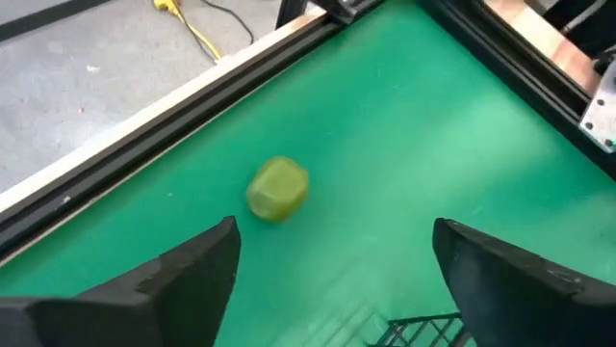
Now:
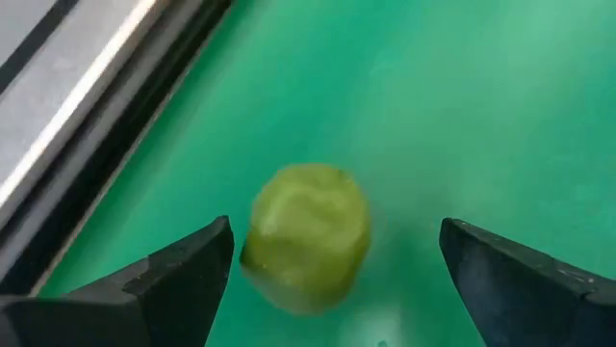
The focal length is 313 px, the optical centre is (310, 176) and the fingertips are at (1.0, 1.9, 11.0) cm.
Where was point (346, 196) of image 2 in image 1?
[297, 176]
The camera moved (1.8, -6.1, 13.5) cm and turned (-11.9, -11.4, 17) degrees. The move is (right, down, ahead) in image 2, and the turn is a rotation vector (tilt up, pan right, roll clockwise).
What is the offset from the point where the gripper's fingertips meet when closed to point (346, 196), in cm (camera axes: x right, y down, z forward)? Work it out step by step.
Match in image 1: (297, 176)
Lens distortion: small
Without the rotation = (297, 176) rotated by (11.9, 11.4, -17) degrees = (350, 105)
Disparity in y = 105 − 196 = -91 px
Pixels from centre = 105 − 176 = -71 px
Depth = (focal length × move down − pixels from centre × move ahead) ÷ disparity = (313 × (-6.1) − (-71) × 13.5) ÷ (-91) = (-1909.3 − (-958.5)) ÷ (-91) = -950.8 ÷ (-91) = 10.4 cm
Right of the camera = (x − centre x) × depth ÷ focal length = (346 − 310) × 10.4 ÷ 313 = 1.2 cm
Down from the camera = (y − centre y) × depth ÷ focal length = (196 − 176) × 10.4 ÷ 313 = 0.7 cm
Offset = (right, down, depth) − fingertips = (1.2, 0.7, 10.4) − (1.0, 1.9, 11.0) = (0.2, -1.2, -0.6) cm
Between the fingers? maybe
